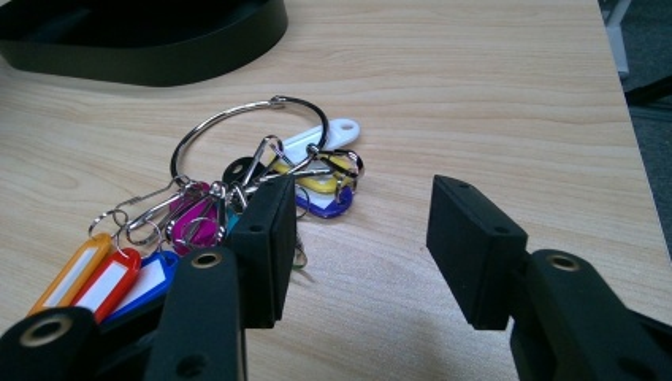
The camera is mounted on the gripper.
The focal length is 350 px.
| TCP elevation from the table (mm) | 36 |
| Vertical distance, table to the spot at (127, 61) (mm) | 20 |
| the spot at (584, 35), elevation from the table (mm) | 0 |
